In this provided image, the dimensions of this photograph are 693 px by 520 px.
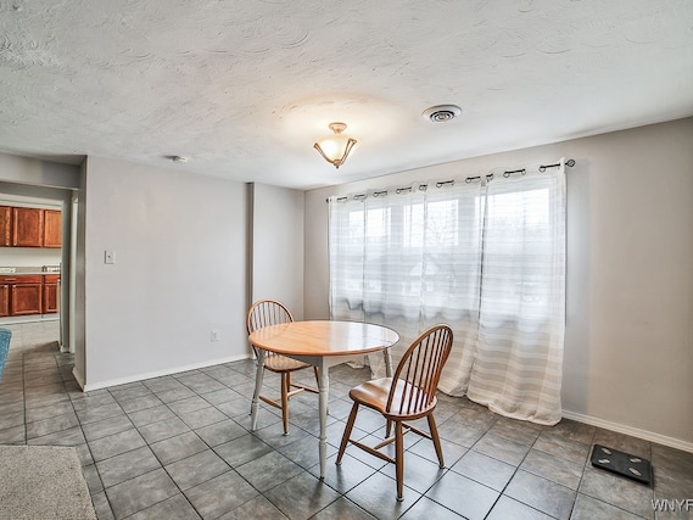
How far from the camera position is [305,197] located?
4885 mm

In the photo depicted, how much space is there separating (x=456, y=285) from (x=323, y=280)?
1864mm

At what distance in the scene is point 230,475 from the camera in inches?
78.2

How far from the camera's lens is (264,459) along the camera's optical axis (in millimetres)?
2154

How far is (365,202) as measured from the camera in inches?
161

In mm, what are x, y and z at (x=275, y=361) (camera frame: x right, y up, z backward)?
(-569, -809, -2736)

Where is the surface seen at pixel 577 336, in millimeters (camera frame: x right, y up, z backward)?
(1815, -603, -2788)

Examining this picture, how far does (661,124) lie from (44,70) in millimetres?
3788

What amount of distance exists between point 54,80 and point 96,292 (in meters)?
2.08

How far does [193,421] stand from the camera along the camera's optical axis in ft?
8.63

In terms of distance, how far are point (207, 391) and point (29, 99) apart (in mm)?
2616

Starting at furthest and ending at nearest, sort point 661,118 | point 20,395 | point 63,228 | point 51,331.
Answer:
point 51,331, point 63,228, point 20,395, point 661,118

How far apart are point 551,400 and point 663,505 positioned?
3.05 ft

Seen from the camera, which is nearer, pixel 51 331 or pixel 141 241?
pixel 141 241

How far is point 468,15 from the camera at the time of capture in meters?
1.37

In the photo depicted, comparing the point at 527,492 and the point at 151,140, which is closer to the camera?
the point at 527,492

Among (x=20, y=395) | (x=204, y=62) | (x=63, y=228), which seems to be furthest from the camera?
(x=63, y=228)

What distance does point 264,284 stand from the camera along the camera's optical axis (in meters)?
4.44

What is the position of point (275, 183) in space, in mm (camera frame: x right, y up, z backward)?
(-913, 987, -4395)

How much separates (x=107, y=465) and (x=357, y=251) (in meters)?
2.99

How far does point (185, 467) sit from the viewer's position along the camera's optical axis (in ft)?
6.73

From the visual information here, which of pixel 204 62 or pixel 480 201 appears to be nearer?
pixel 204 62

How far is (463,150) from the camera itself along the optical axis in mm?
3109
